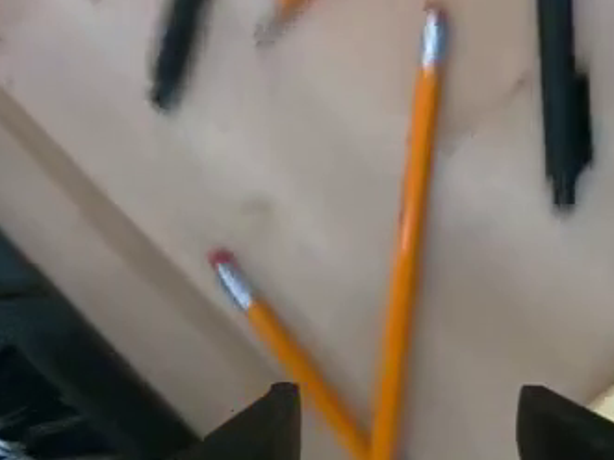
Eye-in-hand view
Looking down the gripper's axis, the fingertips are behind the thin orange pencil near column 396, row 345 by 0.090m.
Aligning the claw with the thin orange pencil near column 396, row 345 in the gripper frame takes 0.002m to the right and 0.027m down.
